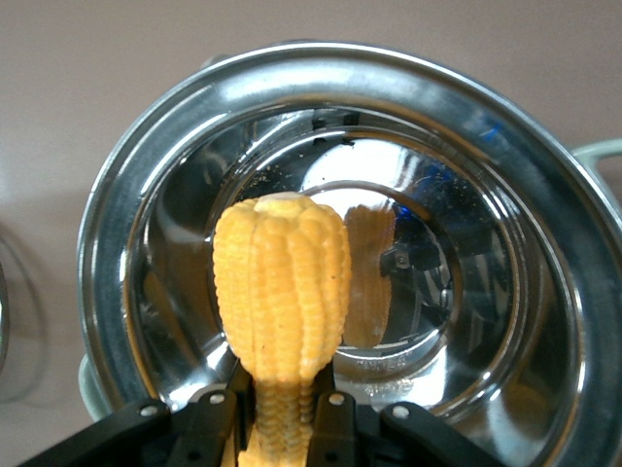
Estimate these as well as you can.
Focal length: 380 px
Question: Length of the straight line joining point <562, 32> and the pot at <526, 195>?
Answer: 14.8 centimetres

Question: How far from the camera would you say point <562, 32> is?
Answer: 21.3 centimetres

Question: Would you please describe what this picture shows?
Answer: A black gripper holds a yellow piece of corn over a shiny, round metal container with pale green handles.

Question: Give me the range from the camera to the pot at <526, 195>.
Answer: 12.9 centimetres

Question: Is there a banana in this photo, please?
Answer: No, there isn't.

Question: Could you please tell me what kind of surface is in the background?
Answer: It is a plain, smooth beige or light brownish surface.

